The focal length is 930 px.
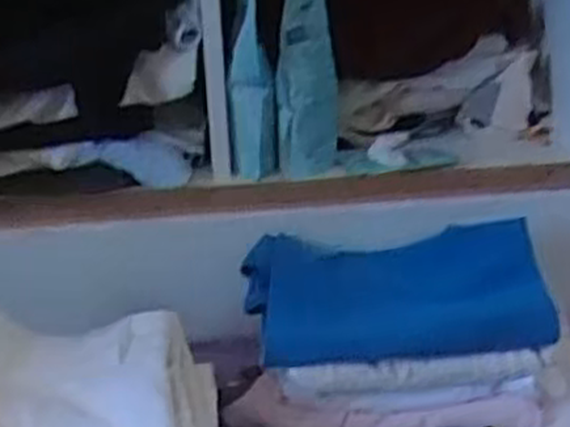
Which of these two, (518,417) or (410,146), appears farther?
(410,146)

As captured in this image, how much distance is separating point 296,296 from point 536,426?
0.745 feet

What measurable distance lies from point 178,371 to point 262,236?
162 mm

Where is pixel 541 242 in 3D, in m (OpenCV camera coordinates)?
(0.228, 0.026, 0.819)

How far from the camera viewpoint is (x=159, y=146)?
0.91 metres

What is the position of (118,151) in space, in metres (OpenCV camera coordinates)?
(-0.158, -0.059, 0.889)

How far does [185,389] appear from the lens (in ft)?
2.29

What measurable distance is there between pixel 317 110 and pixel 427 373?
0.29 metres

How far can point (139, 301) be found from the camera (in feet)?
2.82

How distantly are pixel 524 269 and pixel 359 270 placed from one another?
144mm

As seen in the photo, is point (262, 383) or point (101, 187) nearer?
point (262, 383)

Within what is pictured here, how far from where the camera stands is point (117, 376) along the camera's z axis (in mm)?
690

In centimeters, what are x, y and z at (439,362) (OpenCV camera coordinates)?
(12.6, 12.1, 75.5)

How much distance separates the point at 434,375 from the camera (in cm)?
75.8

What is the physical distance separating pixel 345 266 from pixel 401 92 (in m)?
0.23

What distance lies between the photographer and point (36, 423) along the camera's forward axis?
0.69m

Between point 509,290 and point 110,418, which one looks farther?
point 509,290

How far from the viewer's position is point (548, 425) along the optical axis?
0.79 metres

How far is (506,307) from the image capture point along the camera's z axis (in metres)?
0.78

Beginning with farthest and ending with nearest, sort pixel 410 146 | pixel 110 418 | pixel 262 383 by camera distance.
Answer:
1. pixel 410 146
2. pixel 262 383
3. pixel 110 418

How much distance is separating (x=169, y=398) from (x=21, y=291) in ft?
0.81

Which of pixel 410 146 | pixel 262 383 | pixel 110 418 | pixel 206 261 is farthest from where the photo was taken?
pixel 410 146

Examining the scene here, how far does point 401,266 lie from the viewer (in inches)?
32.11
